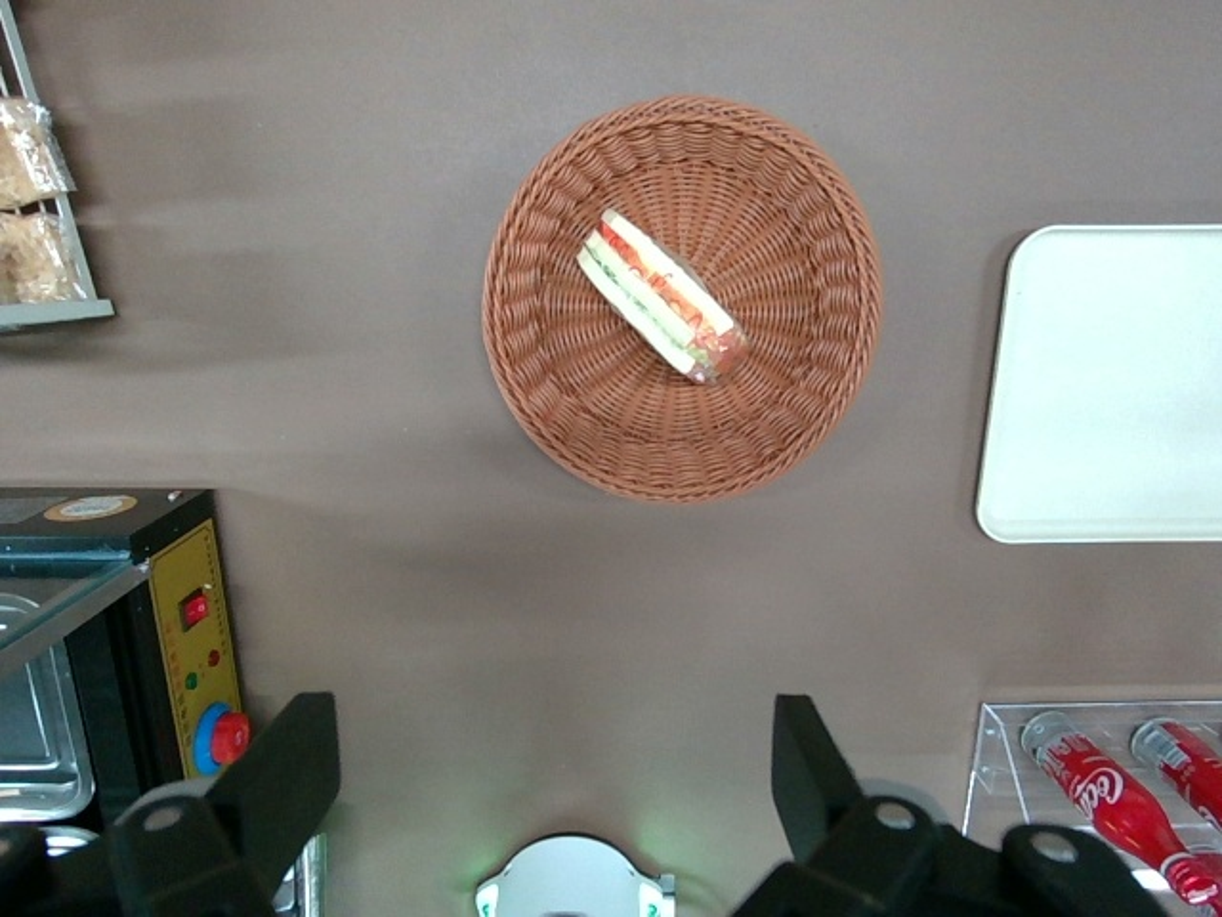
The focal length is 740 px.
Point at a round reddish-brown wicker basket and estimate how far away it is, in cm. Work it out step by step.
Pixel: (718, 180)
Edges: (617, 493), (746, 107)
Size in pixels = √((746 - 617)² + (493 - 107)²) = 407 px
Real size ≈ 29.2 cm
Depth = focal length · real size / size in pixels = 740 · 29.2 / 407 = 53.1 cm
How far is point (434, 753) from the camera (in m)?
0.709
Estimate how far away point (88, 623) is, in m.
0.529
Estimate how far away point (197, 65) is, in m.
0.548
